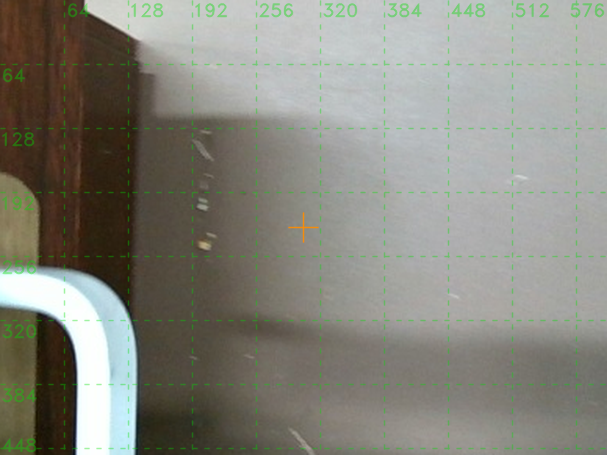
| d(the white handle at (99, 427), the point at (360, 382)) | 6.2 inches |
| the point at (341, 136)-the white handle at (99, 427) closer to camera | the white handle at (99, 427) |
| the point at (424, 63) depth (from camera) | 10.2 inches |
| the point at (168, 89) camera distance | 11.3 inches |
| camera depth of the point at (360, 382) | 10.5 inches |
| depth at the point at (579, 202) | 9.6 inches |
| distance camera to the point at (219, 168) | 11.1 inches |
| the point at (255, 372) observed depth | 11.0 inches |
